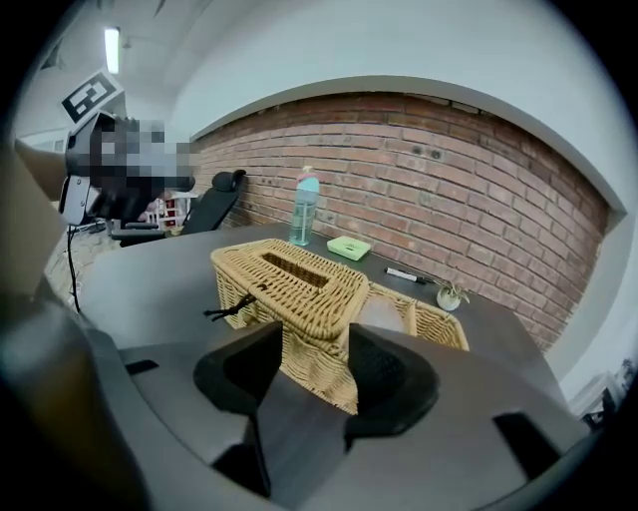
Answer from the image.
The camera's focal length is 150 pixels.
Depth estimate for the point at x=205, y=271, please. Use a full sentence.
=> The photo places the point at x=205, y=271 at a depth of 289 mm.
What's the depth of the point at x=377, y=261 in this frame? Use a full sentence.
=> From where the picture was taken, the point at x=377, y=261 is about 542 mm away.
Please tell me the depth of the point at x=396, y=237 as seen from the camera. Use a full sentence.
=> Looking through the camera, the point at x=396, y=237 is about 561 mm away.
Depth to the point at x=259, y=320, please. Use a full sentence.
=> The point at x=259, y=320 lies at roughly 148 mm from the camera.
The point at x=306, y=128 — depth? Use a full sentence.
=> The distance between the lens and the point at x=306, y=128 is 646 mm.
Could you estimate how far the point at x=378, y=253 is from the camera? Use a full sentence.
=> From the lens, the point at x=378, y=253 is about 612 mm away.
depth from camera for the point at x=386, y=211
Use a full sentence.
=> The range from the camera to the point at x=386, y=211 is 561 mm.
